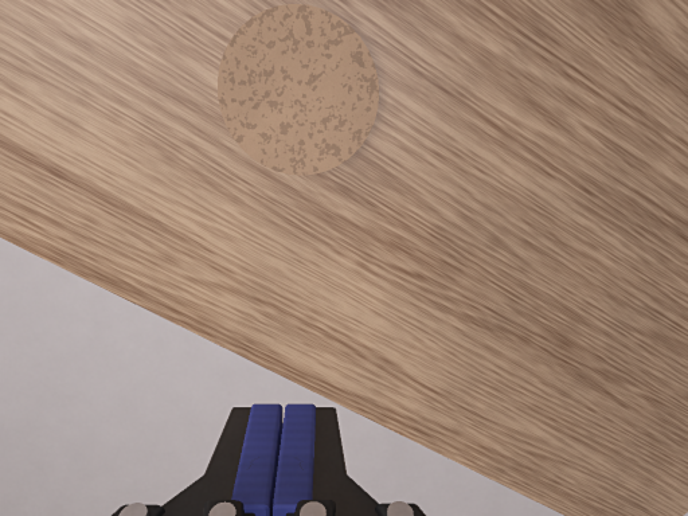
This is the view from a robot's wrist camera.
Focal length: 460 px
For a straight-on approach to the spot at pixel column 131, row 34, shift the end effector 101 millimeters to the left and 83 millimeters up.
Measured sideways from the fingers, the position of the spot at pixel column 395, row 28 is 48 millimeters to the right.
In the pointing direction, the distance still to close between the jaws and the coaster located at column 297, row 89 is 203 millimeters.
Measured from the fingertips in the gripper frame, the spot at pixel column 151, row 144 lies 100 millimeters to the left, 22 millimeters up and 209 millimeters forward.
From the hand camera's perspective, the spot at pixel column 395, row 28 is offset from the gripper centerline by 85 millimeters up.
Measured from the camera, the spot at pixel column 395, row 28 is 260 millimeters away.
